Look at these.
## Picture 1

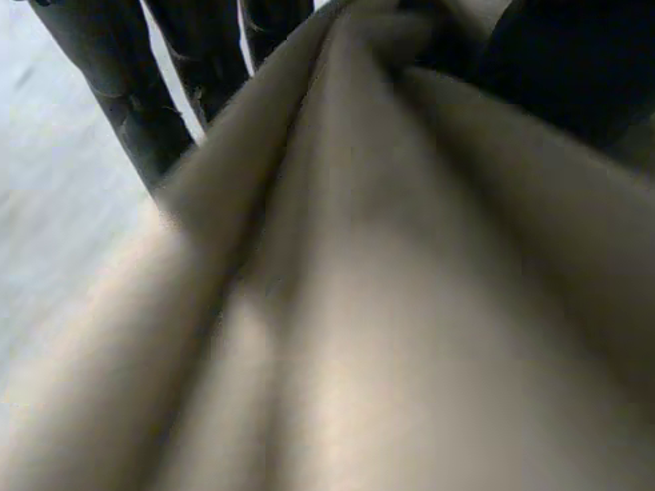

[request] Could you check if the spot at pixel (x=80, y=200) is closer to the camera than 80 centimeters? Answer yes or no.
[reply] Yes
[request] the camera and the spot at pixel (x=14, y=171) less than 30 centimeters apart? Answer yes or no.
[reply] No
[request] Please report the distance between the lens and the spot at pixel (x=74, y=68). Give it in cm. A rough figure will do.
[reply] Approx. 58 centimeters
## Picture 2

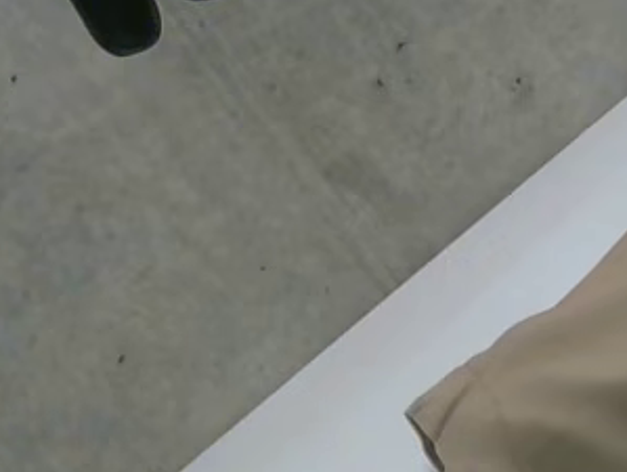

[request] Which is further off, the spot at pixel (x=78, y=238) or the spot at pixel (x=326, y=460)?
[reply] The spot at pixel (x=78, y=238)
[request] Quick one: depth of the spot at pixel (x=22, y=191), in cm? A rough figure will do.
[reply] Approx. 66 centimeters
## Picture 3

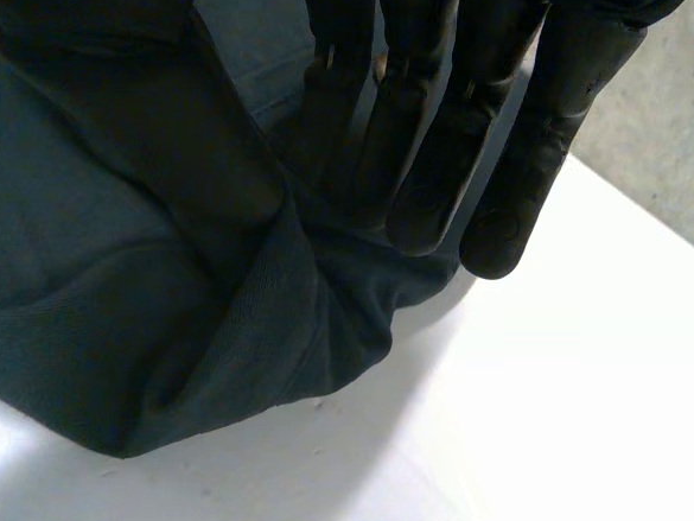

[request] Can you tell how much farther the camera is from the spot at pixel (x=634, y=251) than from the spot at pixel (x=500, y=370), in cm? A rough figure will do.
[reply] Approx. 20 centimeters
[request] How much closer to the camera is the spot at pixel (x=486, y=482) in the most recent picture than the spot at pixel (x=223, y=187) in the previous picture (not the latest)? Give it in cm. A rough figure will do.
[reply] 53 centimeters
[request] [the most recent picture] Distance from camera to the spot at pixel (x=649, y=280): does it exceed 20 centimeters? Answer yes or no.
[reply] Yes
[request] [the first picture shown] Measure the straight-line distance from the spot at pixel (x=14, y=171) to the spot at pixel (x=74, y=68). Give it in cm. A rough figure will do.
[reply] Approx. 13 centimeters
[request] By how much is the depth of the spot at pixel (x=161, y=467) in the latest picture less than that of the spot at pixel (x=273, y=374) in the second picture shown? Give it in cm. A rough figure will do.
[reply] 58 centimeters
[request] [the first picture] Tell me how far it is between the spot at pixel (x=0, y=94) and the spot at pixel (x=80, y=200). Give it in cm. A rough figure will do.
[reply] Approx. 13 centimeters
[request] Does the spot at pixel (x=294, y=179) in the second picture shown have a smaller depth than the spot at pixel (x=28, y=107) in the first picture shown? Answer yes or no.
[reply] No
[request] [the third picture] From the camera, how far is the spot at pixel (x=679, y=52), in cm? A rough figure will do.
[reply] Approx. 50 centimeters
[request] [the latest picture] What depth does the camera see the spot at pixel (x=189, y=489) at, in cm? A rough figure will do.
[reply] Approx. 12 centimeters
